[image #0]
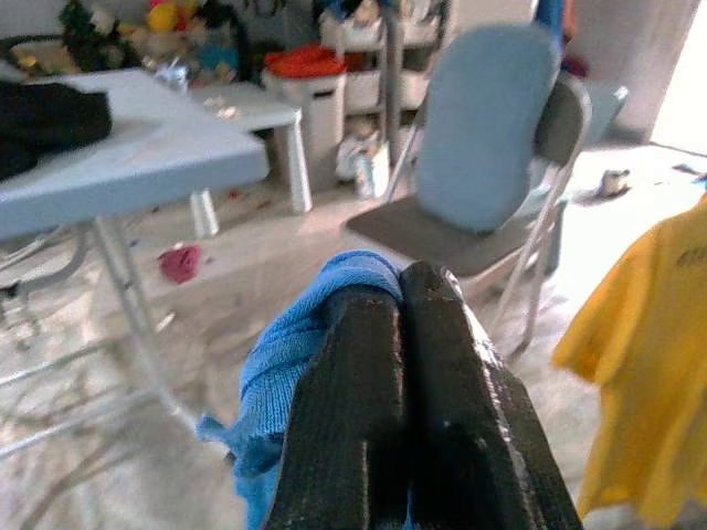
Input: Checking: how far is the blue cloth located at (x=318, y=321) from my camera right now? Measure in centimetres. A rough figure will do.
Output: 9
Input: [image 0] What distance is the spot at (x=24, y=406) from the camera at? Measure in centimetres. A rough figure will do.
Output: 109
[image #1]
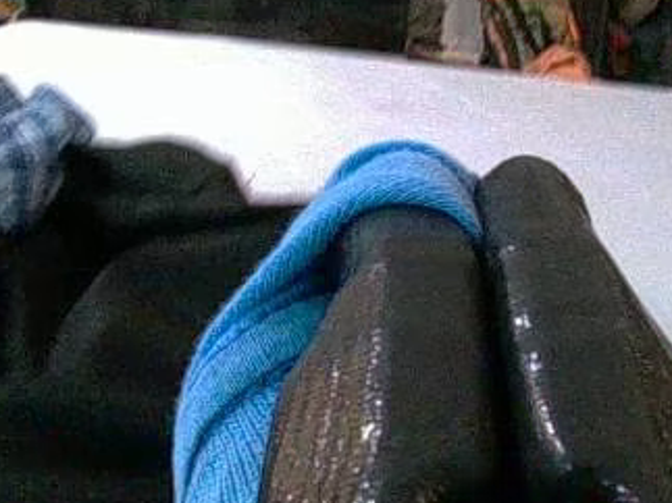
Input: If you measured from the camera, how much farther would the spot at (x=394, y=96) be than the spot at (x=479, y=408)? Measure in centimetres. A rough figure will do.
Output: 74
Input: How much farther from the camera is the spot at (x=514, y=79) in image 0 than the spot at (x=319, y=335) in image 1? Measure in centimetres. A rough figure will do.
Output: 81
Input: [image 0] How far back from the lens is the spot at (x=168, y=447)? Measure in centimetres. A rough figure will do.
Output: 99
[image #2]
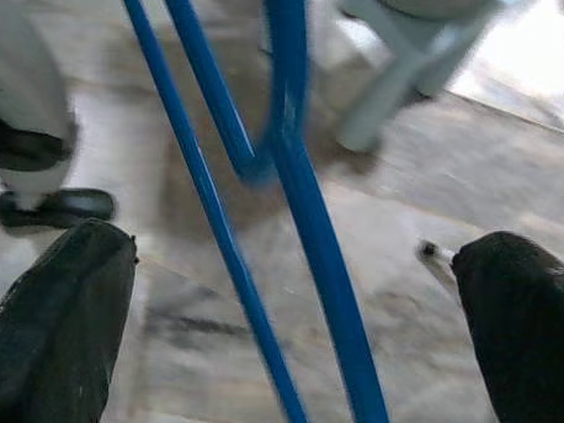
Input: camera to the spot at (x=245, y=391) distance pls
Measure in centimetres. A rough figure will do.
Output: 77
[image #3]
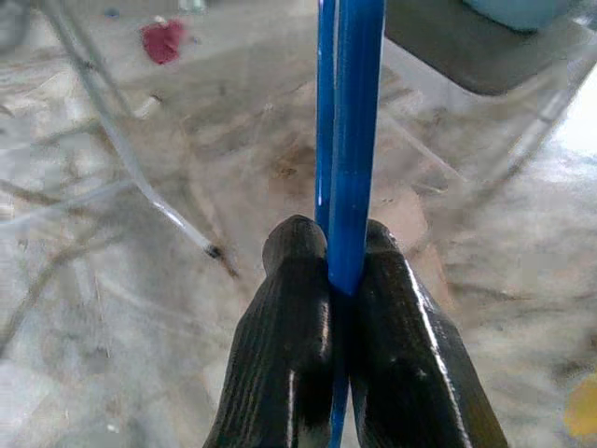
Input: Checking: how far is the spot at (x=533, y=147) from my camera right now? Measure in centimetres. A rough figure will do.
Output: 101
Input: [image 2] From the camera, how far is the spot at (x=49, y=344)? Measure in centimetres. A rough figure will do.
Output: 6
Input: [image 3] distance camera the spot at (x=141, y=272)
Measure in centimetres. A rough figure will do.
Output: 84
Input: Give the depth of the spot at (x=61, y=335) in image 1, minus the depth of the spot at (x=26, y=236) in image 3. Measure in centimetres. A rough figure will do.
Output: -59
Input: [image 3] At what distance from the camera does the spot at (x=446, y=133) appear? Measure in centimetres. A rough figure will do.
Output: 104
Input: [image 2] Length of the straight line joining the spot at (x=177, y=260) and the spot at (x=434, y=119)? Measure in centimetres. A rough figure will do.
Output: 59
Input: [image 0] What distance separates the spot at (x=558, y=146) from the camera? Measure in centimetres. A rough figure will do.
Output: 90
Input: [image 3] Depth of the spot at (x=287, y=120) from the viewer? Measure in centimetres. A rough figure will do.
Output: 107
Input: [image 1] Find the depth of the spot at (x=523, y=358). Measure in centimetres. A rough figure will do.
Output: 6
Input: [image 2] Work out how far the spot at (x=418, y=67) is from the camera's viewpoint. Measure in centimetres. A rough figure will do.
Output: 79
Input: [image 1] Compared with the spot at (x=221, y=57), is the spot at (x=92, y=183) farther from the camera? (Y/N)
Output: N.
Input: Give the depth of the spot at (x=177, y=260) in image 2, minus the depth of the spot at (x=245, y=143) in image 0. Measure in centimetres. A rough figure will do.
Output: 20
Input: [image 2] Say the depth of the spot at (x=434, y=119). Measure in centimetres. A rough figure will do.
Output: 103
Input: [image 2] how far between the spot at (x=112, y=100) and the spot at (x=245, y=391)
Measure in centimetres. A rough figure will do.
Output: 55
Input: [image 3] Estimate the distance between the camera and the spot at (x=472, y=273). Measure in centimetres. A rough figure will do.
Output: 84
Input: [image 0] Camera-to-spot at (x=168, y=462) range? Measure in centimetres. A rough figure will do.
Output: 97
